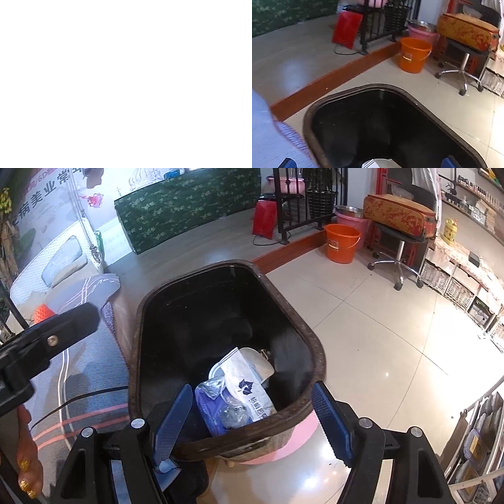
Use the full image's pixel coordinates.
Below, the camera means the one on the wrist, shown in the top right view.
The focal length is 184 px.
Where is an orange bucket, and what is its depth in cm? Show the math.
Location: (413, 54)
Opposite edges: (400, 52), (427, 58)
Size in the image = √((427 - 400)² + (58 - 52)²) = 28 px
True size ≈ 24.4 cm
Distance = focal length × true size / size in the image = 184 × 24.4 / 28 = 160.3 cm
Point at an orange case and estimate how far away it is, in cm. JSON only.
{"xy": [467, 32], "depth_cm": 118.0}
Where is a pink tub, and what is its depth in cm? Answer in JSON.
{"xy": [424, 31], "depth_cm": 167.5}
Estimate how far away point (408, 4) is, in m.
1.922
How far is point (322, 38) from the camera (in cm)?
172.3
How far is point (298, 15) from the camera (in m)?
2.034
